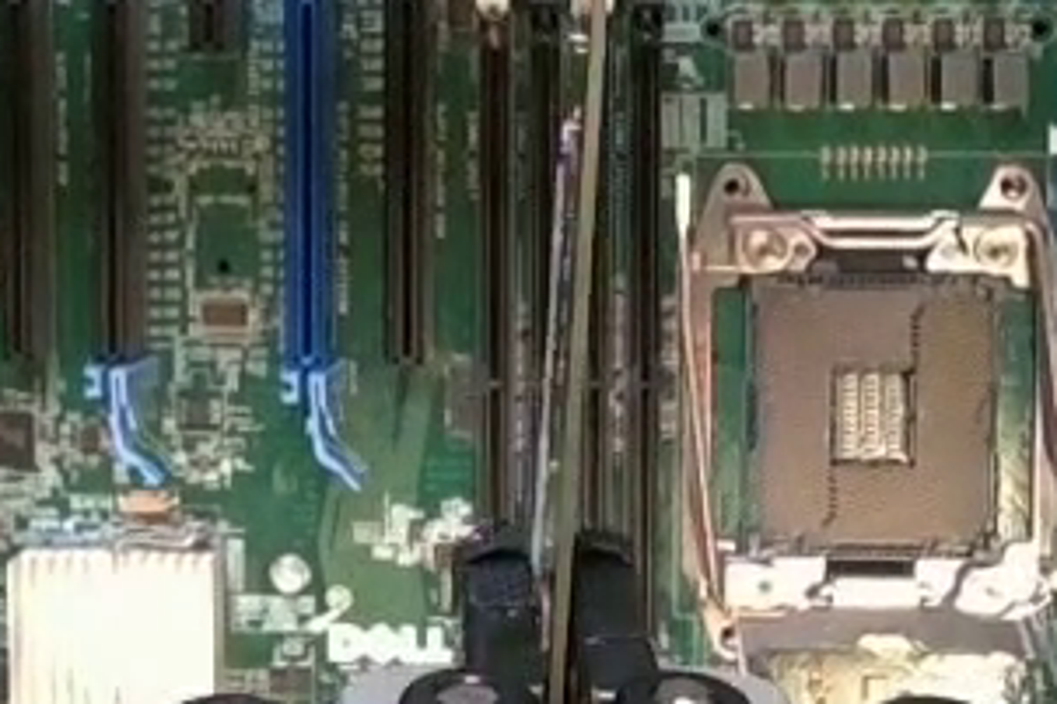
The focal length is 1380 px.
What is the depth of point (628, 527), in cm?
28.6
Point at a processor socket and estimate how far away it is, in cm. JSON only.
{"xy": [873, 411], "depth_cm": 28.3}
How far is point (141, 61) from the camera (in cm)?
29.0
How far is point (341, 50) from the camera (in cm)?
29.1
